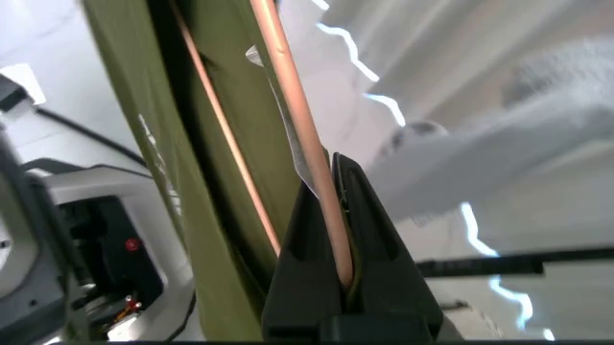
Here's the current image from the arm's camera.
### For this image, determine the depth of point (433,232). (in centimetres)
approx. 132cm

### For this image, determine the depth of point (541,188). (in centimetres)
approx. 105cm

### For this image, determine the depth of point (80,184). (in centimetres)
approx. 73cm

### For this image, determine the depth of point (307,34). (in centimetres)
approx. 143cm

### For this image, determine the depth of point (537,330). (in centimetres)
approx. 132cm

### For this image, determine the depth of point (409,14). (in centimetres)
approx. 114cm

